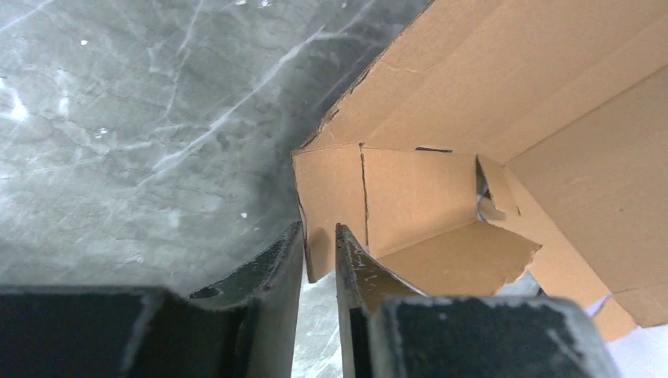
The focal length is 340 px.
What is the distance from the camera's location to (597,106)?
0.275m

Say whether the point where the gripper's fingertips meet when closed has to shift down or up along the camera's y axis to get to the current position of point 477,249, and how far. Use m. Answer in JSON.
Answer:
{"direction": "down", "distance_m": 0.022}

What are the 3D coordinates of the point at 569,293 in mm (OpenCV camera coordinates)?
(238, 103, 338)

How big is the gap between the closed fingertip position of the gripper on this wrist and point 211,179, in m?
0.057

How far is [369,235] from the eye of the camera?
19.6cm

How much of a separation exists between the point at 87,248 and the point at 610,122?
36.3cm

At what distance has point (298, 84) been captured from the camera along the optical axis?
0.178 metres

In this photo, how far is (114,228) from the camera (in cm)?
13.6

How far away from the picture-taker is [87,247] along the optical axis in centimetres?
13.2

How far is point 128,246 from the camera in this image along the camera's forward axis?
141mm

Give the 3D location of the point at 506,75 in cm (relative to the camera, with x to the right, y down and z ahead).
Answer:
(9.7, -6.5, 18.9)

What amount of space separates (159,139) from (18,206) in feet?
0.168

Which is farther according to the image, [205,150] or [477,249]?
[477,249]

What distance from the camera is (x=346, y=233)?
0.128 metres

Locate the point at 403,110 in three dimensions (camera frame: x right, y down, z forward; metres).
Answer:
(0.036, -0.041, 0.175)

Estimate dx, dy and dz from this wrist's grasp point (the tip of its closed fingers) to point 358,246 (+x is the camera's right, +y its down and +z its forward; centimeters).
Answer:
(1.5, 0.1, -3.7)

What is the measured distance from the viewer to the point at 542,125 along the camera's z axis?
277 millimetres

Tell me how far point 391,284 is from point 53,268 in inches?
4.99

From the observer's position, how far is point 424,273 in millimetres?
200

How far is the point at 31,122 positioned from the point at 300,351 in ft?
0.617

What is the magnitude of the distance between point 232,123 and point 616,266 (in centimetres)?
38.4

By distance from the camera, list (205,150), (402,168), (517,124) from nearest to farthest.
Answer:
1. (205,150)
2. (402,168)
3. (517,124)

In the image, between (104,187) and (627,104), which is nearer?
(104,187)

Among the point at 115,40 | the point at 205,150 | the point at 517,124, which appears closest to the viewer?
the point at 115,40

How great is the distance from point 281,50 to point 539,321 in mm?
164

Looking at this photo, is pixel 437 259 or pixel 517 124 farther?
pixel 517 124

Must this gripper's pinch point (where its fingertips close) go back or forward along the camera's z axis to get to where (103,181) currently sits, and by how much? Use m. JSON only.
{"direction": "back", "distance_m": 0.019}
